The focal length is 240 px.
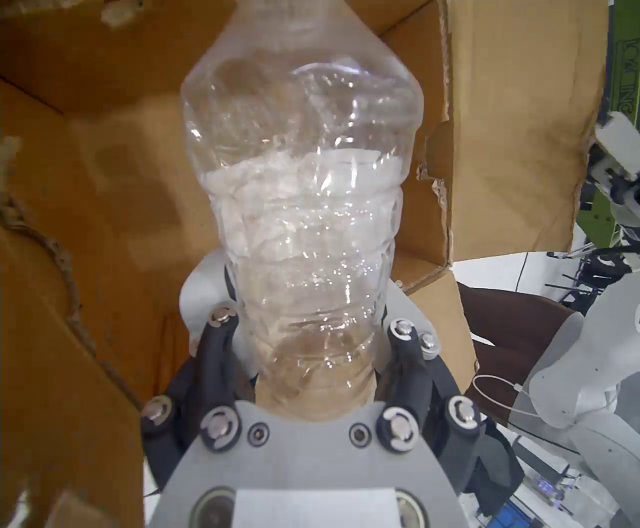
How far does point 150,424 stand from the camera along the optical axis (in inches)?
2.65

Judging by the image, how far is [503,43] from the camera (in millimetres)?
168

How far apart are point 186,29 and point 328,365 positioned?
0.758 feet

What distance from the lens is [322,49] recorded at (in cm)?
6.2

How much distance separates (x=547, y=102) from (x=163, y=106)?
0.35 m

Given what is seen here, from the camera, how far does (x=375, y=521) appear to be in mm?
44

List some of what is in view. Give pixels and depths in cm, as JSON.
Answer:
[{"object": "bottle", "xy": [305, 199], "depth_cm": 7.4}]

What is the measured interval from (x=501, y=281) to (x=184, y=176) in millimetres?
2408

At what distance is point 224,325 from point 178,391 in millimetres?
26

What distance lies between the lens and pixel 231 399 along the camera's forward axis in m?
0.07

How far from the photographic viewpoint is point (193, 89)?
6.9 centimetres

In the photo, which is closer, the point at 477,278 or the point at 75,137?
the point at 75,137

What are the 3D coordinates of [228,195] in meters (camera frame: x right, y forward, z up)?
(-0.027, 0.077, 0.023)

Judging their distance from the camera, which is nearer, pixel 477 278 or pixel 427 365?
pixel 427 365

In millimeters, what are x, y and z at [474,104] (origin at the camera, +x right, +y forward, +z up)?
(137, 189, 136)

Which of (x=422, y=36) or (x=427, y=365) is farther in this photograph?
(x=422, y=36)

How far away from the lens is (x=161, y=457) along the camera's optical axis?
61mm

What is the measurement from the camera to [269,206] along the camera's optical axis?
0.08 metres
